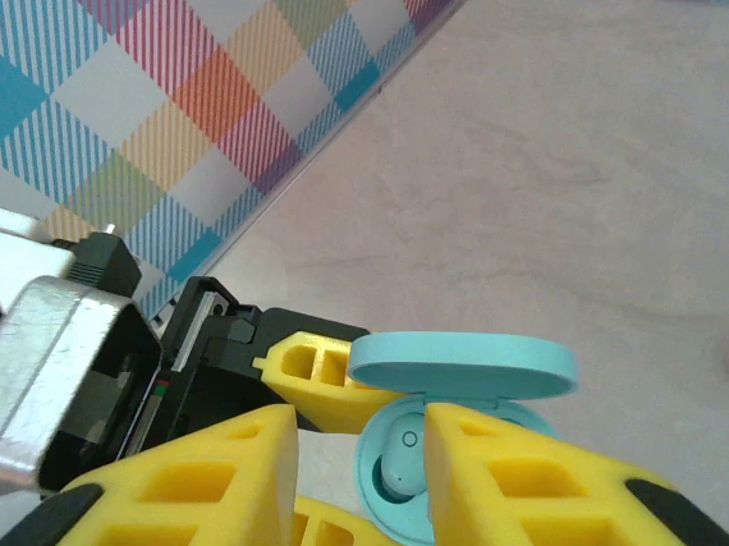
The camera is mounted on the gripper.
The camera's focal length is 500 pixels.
Question: How far laterally do the gripper fingers have to travel to be aligned with the case at pixel (453, 368) in cm?
Answer: 2.3 cm to the right

Question: How far forward must the end effector still travel before its fingertips draw level with the case at pixel (453, 368) in cm?
Answer: around 2.8 cm

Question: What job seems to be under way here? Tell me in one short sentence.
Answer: Grippers with yellow fingers seem to be handling an open turquoise earbud case.

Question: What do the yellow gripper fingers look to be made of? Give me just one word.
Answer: Plastic

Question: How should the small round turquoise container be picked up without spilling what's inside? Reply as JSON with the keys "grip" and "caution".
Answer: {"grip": "hold the base gently by its sides and keep it upright", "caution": "the lid is open, so avoid tipping it or pulling on the hinge"}

